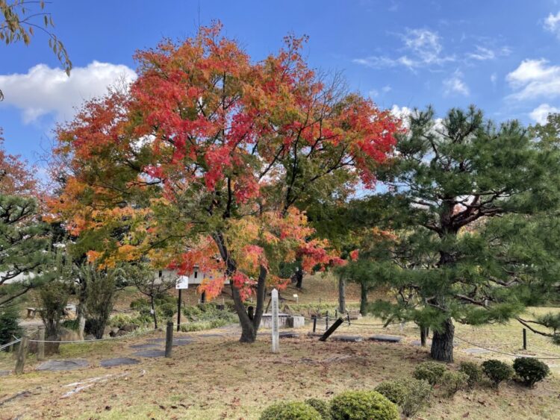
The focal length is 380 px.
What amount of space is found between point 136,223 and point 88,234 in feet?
7.46

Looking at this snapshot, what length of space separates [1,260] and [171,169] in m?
5.13

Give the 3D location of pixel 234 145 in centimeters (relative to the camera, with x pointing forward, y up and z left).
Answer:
(856, 148, 103)

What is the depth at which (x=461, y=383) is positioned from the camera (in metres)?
5.96

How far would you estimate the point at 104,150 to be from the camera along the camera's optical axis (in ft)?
27.6

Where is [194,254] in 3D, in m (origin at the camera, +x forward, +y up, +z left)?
(9.41, -1.12, 2.14)

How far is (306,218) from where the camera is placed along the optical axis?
29.7 feet

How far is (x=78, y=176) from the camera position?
30.3 ft

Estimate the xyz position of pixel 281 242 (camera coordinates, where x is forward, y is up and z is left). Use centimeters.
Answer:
(872, -75, -3)

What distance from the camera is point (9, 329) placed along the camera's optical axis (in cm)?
1054

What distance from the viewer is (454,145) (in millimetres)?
6832

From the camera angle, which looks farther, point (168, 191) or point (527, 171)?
point (168, 191)

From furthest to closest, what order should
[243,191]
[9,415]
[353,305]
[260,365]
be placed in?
[353,305] → [243,191] → [260,365] → [9,415]

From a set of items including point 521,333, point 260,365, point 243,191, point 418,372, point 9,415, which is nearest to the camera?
point 9,415

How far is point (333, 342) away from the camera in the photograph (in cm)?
1080

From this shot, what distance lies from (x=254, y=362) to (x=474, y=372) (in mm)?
4043

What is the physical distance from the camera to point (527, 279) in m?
6.58

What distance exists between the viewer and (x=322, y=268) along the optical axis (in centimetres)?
1329

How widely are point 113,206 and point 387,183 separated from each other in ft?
21.7

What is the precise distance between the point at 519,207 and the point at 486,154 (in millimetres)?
1207

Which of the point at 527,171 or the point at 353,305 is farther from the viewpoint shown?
the point at 353,305

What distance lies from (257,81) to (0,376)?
7.85m

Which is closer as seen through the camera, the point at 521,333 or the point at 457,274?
the point at 457,274
